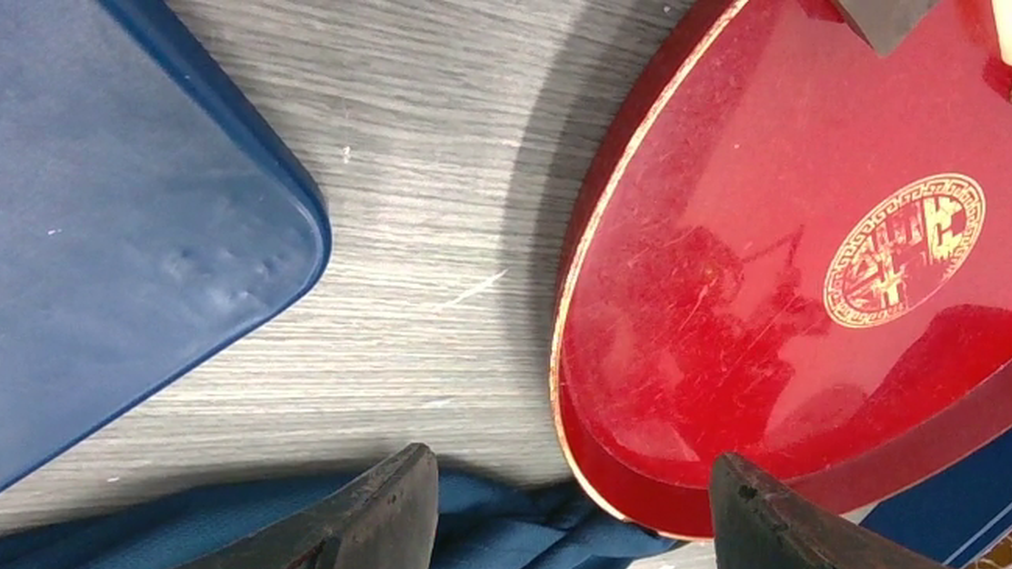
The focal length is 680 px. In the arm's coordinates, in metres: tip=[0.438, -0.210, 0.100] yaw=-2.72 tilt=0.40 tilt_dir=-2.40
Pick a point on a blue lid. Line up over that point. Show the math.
Blue lid: at (125, 225)
Where the gripper would land: (475, 271)
Error right in the picture ≈ -0.079 m
Error up in the picture ≈ 0.038 m
Picture right, in the arm's axes = (cos(yaw), sin(yaw)) = (cos(-2.72), sin(-2.72)) = (-0.912, -0.409)
Picture up, in the arm's axes = (-sin(yaw), cos(yaw)) = (0.409, -0.912)
Move = error right × picture right + error up × picture up = -0.079 × (-0.912, -0.409) + 0.038 × (0.409, -0.912) = (0.088, -0.002) m
Target = tip + move = (0.438, -0.210) + (0.088, -0.002) = (0.526, -0.212) m
Distance to move = √(0.088² + (-0.002)²) = 0.088 m
Already lined up (within 0.02 m)? 0.088 ≥ 0.02, so no
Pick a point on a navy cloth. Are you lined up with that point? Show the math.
Navy cloth: at (534, 552)
Where the gripper would land: (475, 271)
Error right in the picture ≈ 0.005 m
Error up in the picture ≈ -0.125 m
Picture right, in the arm's axes = (cos(yaw), sin(yaw)) = (cos(-2.72), sin(-2.72)) = (-0.912, -0.409)
Picture up, in the arm's axes = (-sin(yaw), cos(yaw)) = (0.409, -0.912)
Move = error right × picture right + error up × picture up = 0.005 × (-0.912, -0.409) + (-0.125) × (0.409, -0.912) = (-0.056, 0.112) m
Target = tip + move = (0.438, -0.210) + (-0.056, 0.112) = (0.382, -0.098) m
Distance to move = √((-0.056)² + 0.112²) = 0.125 m
Lined up (within 0.02 m)? 0.125 ≥ 0.02, so no
